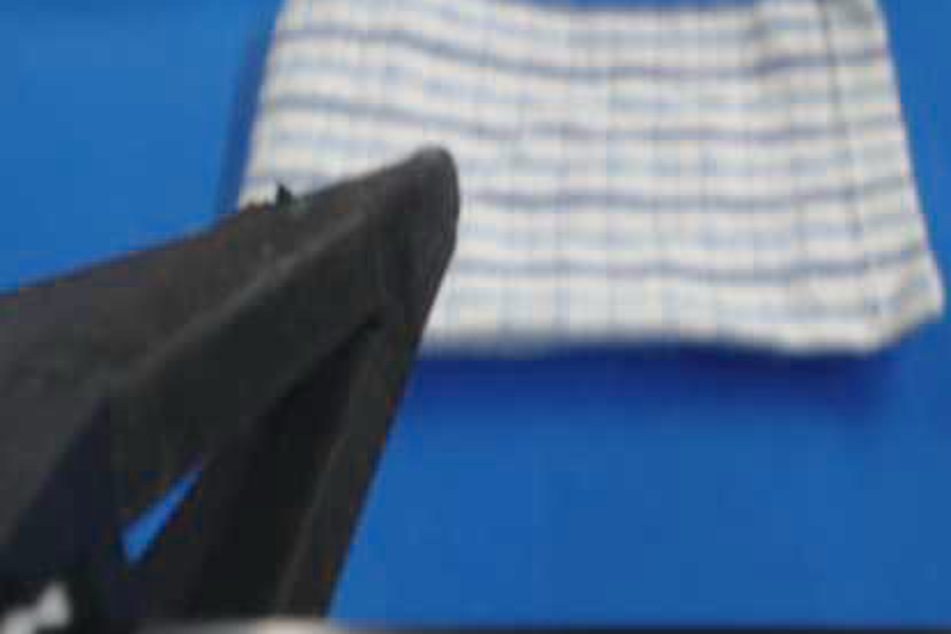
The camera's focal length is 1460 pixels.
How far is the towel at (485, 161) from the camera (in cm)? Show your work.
Physical size ≈ 18.4 cm
Edges: (249, 158), (911, 167)
Size in the image = sqrt((911 - 249)^2 + (167 - 158)^2) = 662 px
Depth = focal length * physical size / size in the image = 1460 * 18.4 / 662 = 40.6 cm
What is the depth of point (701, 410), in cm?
36.6
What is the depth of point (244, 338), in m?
0.110
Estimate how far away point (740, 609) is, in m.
0.330
